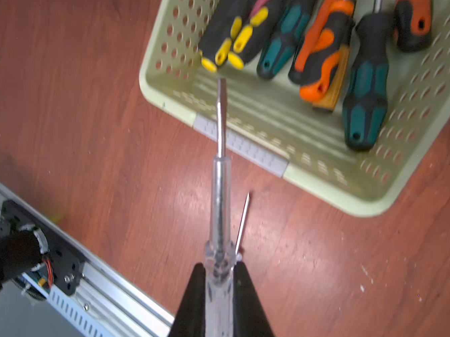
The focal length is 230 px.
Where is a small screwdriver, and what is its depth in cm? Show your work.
Pixel: (280, 49)
Opposite edges: (286, 8), (308, 20)
Size in pixels = sqrt((308 - 286)^2 + (20 - 8)^2) = 25 px
Real size: about 2.2 cm
Depth = focal length * real size / size in pixels = 230 * 2.2 / 25 = 20.2 cm
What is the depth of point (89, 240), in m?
0.35
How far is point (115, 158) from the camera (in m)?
0.31
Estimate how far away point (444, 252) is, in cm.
20.1
